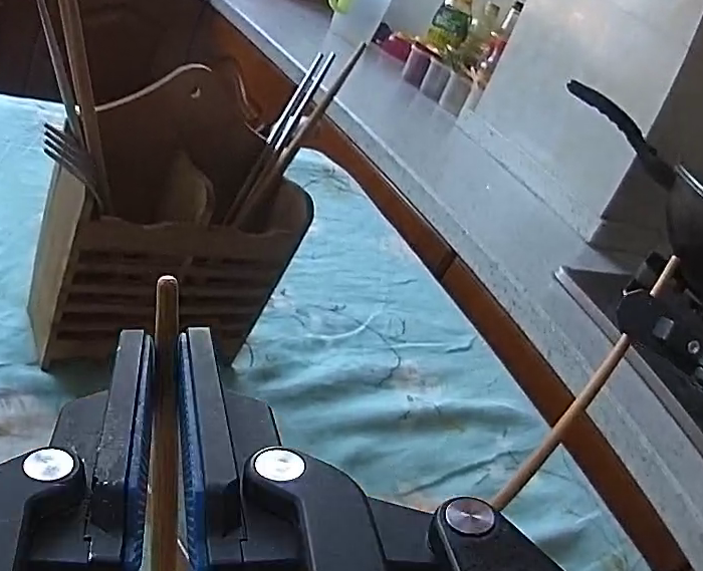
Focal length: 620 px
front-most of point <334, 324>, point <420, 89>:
point <334, 324>
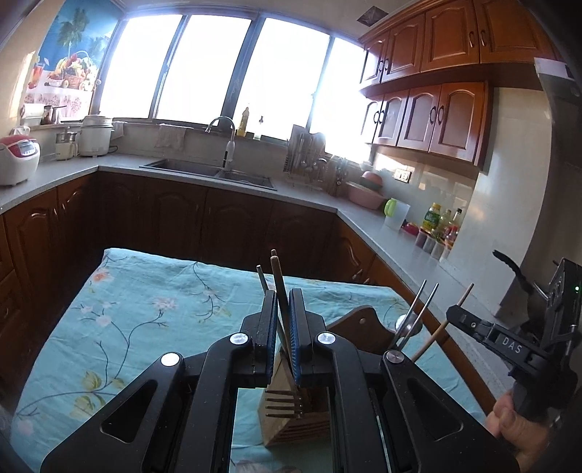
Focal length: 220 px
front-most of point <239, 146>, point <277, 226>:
point <277, 226>
